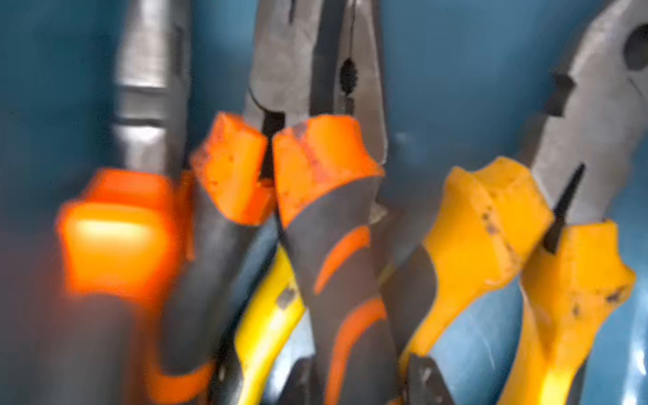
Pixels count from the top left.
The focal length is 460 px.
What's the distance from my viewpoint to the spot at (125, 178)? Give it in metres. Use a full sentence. The distance from the camera to the spot at (125, 178) is 0.096 m.
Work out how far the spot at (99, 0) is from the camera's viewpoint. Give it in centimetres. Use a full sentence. In camera coordinates, the spot at (99, 0) has a depth of 9.8 cm.
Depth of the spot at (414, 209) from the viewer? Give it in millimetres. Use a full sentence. The distance from the camera to the spot at (414, 209) is 123 mm.
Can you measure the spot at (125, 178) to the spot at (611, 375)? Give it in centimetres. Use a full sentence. Between the spot at (125, 178) and the spot at (611, 375), the distance is 13.2 cm.
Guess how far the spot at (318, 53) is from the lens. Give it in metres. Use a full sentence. Measured from the camera, the spot at (318, 53) is 0.093 m away.
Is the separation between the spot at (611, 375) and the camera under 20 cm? yes
